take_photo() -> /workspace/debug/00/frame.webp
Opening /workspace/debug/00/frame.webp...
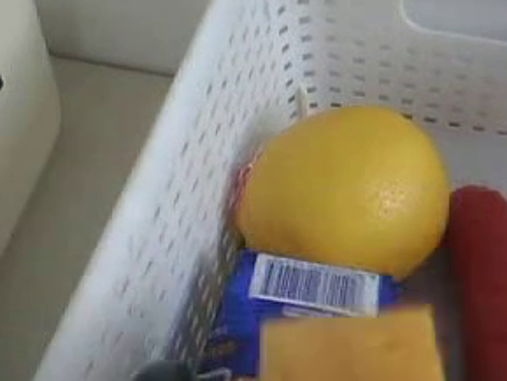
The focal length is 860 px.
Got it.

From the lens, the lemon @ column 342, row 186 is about 0.232 metres away.
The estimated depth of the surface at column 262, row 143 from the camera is 0.281 metres.
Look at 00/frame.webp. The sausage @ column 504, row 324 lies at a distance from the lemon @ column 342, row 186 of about 0.060 metres.
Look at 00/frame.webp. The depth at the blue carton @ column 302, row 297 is 0.218 metres.
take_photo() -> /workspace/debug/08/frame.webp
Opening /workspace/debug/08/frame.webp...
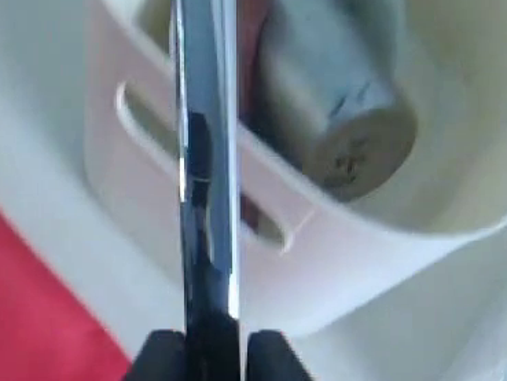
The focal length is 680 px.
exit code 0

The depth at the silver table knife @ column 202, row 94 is 0.101 metres.
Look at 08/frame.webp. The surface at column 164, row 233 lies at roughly 0.295 metres from the camera.
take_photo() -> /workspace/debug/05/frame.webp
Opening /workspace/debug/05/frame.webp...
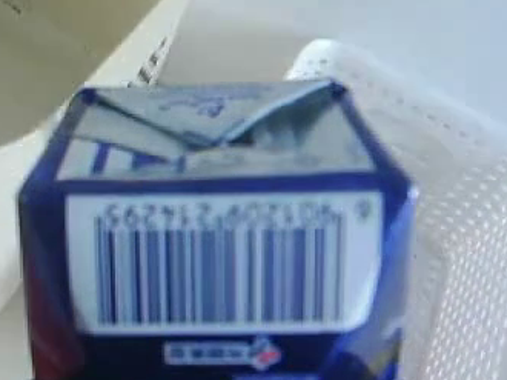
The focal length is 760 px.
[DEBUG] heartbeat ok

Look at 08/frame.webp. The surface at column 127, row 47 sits 0.210 metres from the camera.
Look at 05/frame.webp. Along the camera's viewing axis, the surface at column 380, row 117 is 0.424 metres out.
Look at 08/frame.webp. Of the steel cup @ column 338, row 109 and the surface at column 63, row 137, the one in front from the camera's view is the steel cup @ column 338, row 109.
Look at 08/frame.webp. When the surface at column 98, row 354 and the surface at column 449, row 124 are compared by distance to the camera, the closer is the surface at column 98, row 354.
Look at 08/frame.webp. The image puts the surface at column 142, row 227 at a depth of 0.309 metres.
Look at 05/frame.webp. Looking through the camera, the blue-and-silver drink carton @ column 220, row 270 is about 0.079 metres away.
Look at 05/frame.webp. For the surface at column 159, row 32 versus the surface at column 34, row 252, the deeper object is the surface at column 159, row 32.
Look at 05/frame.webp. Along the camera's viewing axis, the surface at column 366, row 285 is 0.081 metres out.
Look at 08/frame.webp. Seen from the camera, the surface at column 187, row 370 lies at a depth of 0.103 metres.
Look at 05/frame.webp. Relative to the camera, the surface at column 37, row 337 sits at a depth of 0.083 metres.
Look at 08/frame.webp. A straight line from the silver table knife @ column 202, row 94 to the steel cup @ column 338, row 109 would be 0.193 metres long.
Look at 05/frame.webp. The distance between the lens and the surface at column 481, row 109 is 0.403 metres.
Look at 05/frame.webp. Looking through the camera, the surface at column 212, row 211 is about 0.077 metres away.
